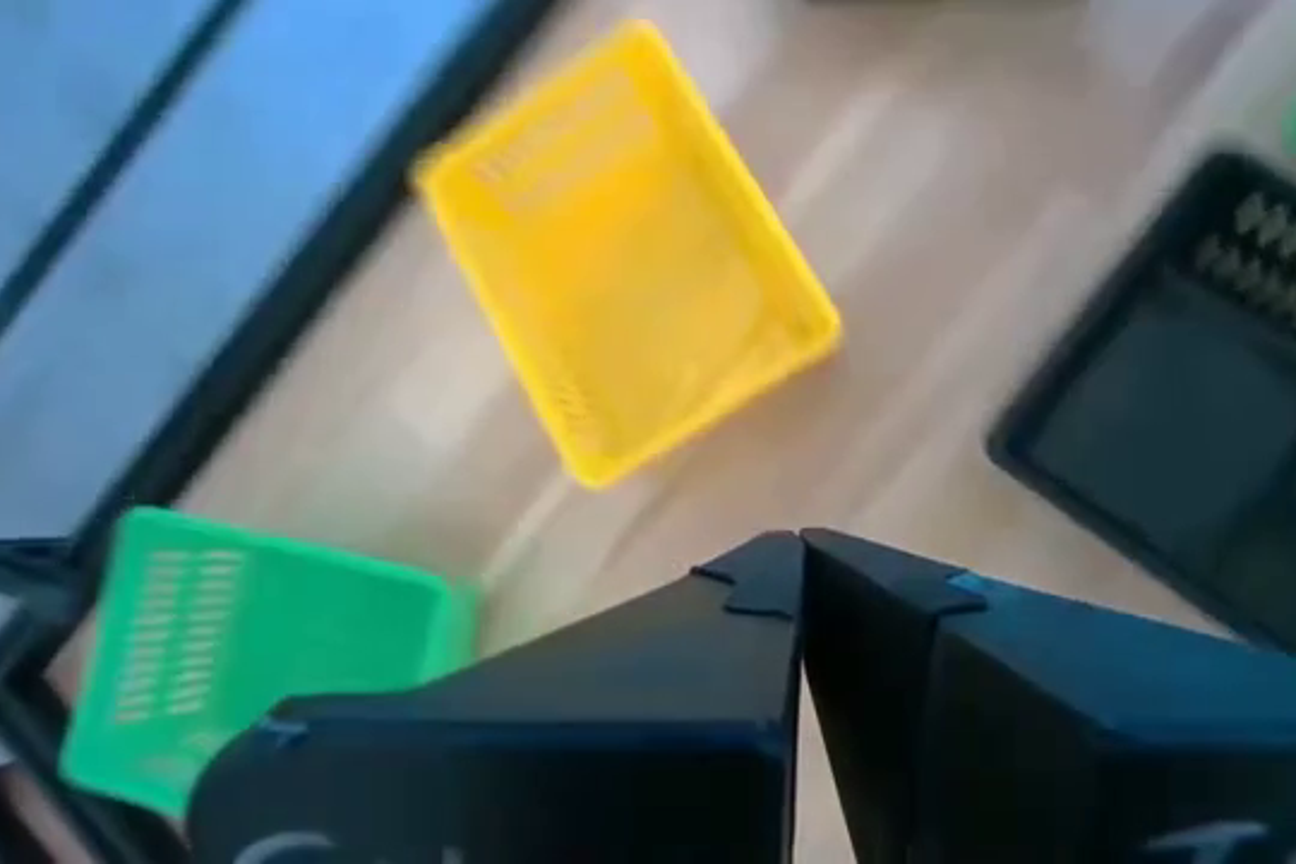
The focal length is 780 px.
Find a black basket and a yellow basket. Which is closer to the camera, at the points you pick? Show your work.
Black basket: pixel (1275, 469), depth ~ 27.0 cm
Yellow basket: pixel (627, 248), depth ~ 35.3 cm
Depths: 27.0 < 35.3
Closer to the camera: black basket
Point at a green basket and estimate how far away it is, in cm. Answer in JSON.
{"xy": [258, 649], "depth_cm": 36.0}
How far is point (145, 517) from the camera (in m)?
0.32
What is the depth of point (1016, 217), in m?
0.33
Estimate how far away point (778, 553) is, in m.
0.10
